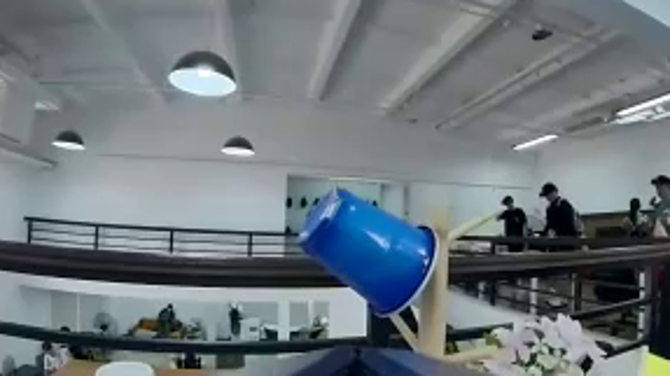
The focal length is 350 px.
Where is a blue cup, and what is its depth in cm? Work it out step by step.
Position in the image: (370, 248)
Endpoints: (304, 223), (425, 283)
Size in the image = √((425 − 304)² + (283 − 223)²) = 135 px
True size ≈ 8.6 cm
Distance from the camera = focal length × true size ÷ size in the image = 350 × 8.6 ÷ 135 = 22.3 cm
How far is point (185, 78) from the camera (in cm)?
240.3
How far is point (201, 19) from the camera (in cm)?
393.3
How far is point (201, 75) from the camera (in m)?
2.39
